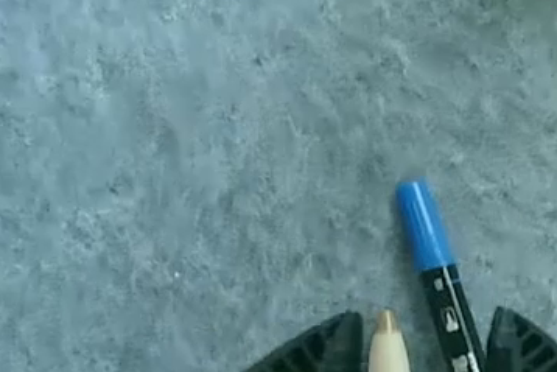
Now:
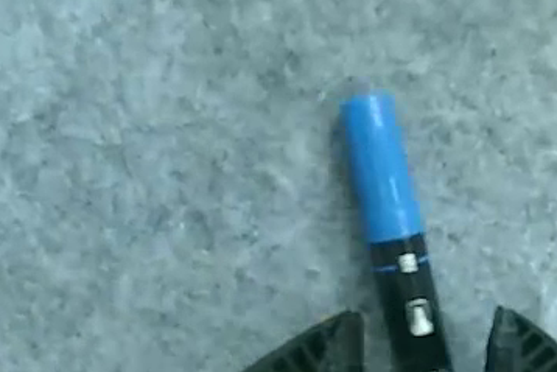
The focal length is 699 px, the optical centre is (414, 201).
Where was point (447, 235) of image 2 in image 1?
[484, 263]
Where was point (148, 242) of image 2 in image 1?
[289, 276]
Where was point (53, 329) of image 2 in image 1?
[226, 337]
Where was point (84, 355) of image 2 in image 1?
[244, 355]
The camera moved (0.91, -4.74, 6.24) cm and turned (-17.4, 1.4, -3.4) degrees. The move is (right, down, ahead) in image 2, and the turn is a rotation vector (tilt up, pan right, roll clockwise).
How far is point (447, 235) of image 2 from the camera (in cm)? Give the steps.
In image 1: (484, 263)
Lens distortion: small
Without the rotation = (484, 263) rotated by (17.4, -1.4, 3.4) degrees = (470, 52)
Disparity in y = 52 - 235 = -183 px
Pixels from centre = 52 - 201 = -149 px
Depth = (focal length × move down - pixels from centre × move ahead) / disparity = (699 × (-4.74) - (-149) × 6.24) / (-183) = (-3313.26 - (-929.76)) / (-183) = -2383.5 / (-183) = 13.0 cm
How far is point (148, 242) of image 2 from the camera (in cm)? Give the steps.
In image 1: (289, 276)
Lens distortion: small
Without the rotation = (289, 276) rotated by (17.4, -1.4, 3.4) degrees = (271, 53)
Disparity in y = 53 - 242 = -189 px
Pixels from centre = 53 - 201 = -148 px
Depth = (focal length × move down - pixels from centre × move ahead) / disparity = (699 × (-4.74) - (-148) × 6.24) / (-189) = (-3313.26 - (-923.52)) / (-189) = -2389.74 / (-189) = 12.6 cm
